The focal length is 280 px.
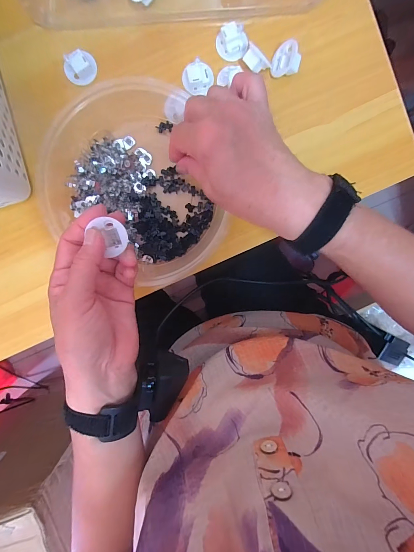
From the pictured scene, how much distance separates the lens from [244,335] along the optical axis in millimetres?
333

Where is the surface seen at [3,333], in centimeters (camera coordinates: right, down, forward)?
(-23.6, 6.7, 32.3)

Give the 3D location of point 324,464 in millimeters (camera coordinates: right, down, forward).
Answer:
(83, 134, 197)

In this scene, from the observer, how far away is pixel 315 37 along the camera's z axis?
29.4 cm

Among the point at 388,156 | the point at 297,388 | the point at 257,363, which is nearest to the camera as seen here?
the point at 297,388

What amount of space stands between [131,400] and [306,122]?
0.34 meters

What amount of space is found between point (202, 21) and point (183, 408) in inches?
15.58

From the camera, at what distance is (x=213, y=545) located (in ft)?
0.56

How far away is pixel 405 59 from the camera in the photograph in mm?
728

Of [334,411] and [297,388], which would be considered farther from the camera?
[297,388]

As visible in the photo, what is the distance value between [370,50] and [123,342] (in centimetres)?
39.1

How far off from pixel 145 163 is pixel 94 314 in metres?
0.18

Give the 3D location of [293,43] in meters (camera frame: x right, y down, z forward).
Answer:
(0.086, -0.230, 0.275)

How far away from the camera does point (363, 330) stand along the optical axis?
487 millimetres

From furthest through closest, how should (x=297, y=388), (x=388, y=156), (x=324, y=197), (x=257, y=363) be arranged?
(x=388, y=156)
(x=257, y=363)
(x=297, y=388)
(x=324, y=197)

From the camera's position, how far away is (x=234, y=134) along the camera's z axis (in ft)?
0.62

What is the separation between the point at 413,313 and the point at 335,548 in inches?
6.84

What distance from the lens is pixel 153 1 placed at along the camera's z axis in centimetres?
28.2

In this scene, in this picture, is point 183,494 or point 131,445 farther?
point 131,445

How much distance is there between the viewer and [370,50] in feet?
0.97

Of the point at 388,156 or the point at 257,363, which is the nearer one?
the point at 257,363

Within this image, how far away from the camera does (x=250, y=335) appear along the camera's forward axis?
13.07 inches

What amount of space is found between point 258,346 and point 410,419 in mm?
135
